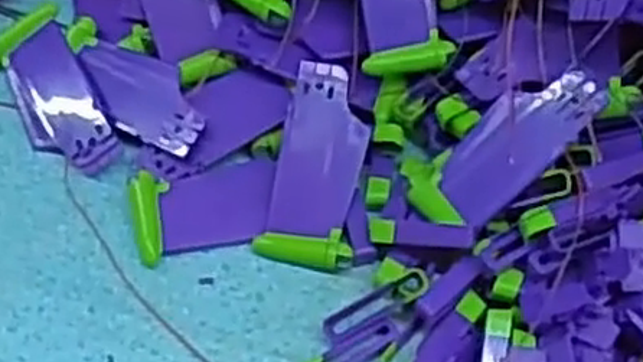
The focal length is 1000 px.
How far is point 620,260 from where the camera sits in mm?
394

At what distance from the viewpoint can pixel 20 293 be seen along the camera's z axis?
42.6 cm

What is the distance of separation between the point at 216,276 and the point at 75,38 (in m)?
0.137

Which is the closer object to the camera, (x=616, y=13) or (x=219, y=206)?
(x=616, y=13)

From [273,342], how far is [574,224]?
13.3 cm

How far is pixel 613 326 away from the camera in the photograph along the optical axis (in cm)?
39.2

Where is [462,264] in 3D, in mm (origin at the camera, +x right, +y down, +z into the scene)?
(58, 35, 412)

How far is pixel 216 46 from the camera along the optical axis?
1.511 feet

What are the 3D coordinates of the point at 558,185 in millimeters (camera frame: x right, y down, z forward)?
(99, 2, 416)

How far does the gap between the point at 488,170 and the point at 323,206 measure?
7.3 centimetres

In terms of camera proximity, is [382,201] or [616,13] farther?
[382,201]

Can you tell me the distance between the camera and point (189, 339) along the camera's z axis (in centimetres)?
41.6

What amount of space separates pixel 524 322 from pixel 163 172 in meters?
0.170

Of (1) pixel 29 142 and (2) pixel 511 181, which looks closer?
(2) pixel 511 181

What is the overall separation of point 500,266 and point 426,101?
8.7cm

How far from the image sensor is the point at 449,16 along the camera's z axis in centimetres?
45.3

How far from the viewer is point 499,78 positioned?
17.09 inches

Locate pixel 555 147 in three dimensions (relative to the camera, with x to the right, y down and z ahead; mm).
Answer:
(98, -14, 415)

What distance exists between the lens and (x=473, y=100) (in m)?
0.438

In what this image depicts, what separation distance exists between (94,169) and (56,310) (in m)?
0.069

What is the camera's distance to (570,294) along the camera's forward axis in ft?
1.309
